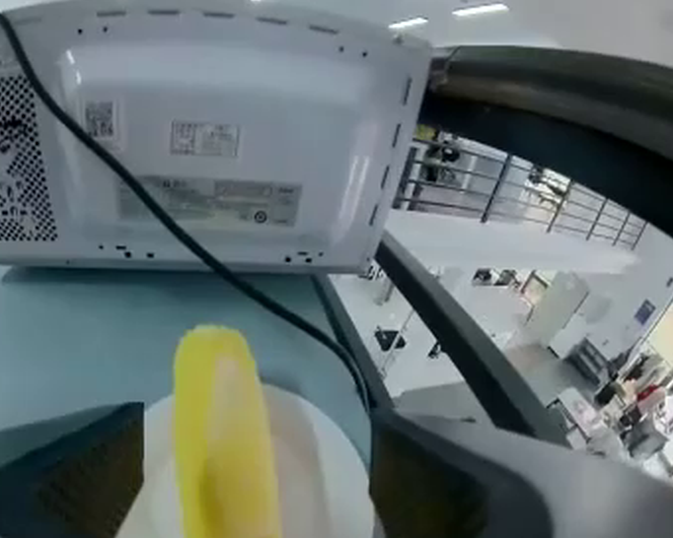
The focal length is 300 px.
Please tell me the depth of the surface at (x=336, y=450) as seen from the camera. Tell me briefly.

The surface at (x=336, y=450) sits 179 mm from the camera.

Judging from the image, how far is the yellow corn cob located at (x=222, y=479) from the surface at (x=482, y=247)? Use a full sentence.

Taking depth into account, the yellow corn cob located at (x=222, y=479) and the surface at (x=482, y=247) are 3423 mm apart.

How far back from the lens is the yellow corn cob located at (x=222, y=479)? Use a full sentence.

Looking through the camera, the yellow corn cob located at (x=222, y=479) is about 118 mm away.

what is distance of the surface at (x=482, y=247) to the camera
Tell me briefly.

The depth of the surface at (x=482, y=247) is 3135 mm.

